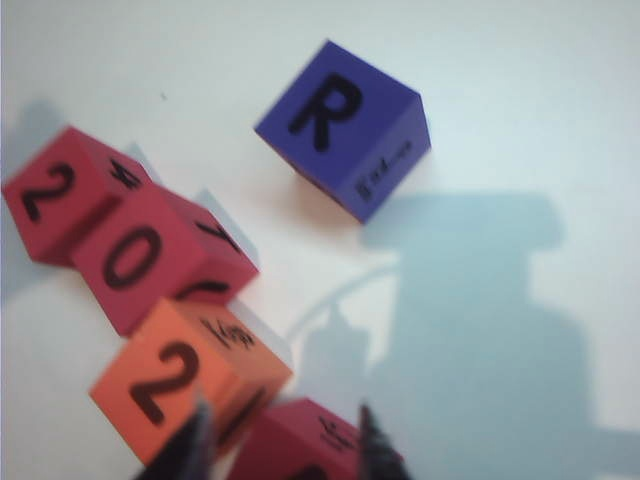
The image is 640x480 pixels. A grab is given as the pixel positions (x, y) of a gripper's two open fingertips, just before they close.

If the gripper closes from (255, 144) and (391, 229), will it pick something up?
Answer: Yes

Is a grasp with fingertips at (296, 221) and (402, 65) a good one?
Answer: Yes

